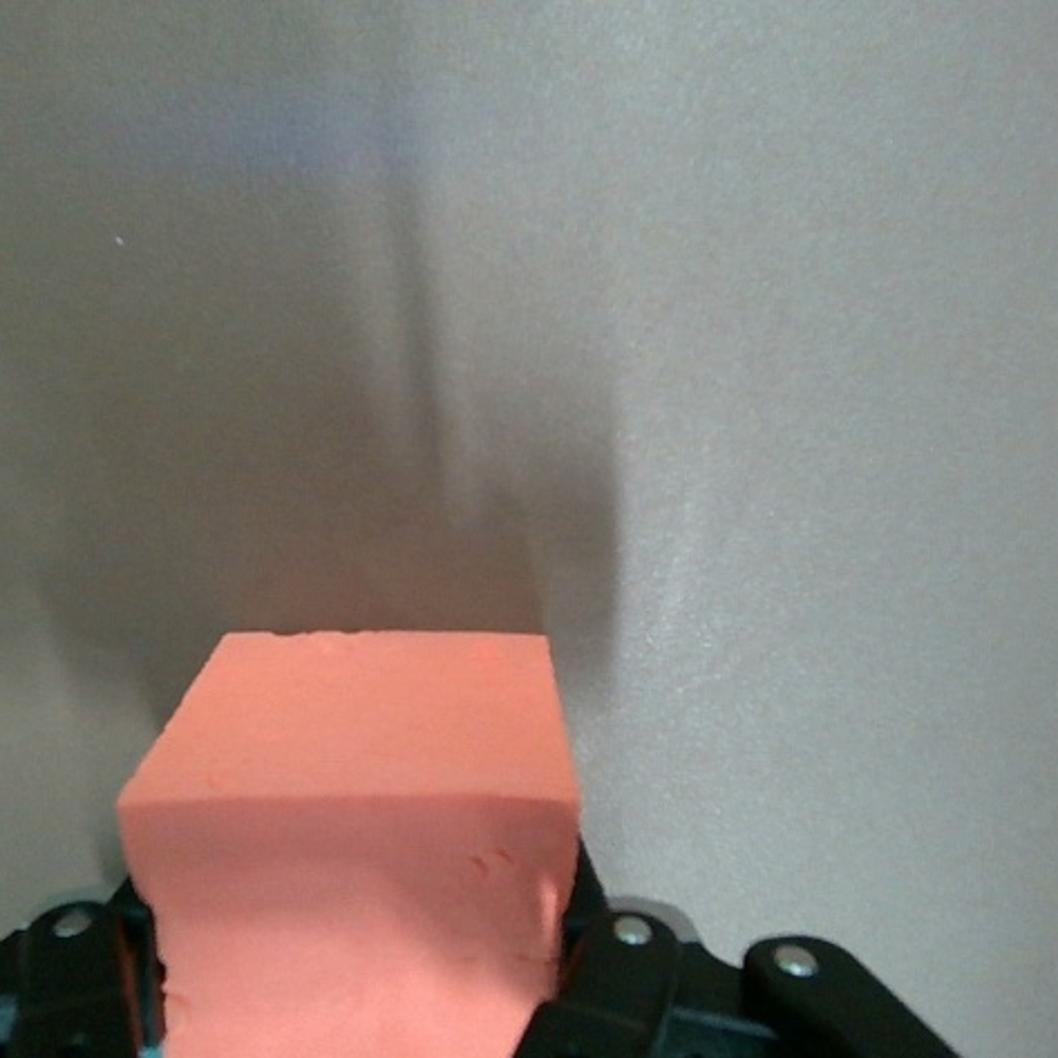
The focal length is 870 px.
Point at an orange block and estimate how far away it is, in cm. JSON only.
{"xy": [347, 815], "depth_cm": 10.9}
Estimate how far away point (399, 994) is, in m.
0.117
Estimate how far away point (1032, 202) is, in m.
0.142
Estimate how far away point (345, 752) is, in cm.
11.9
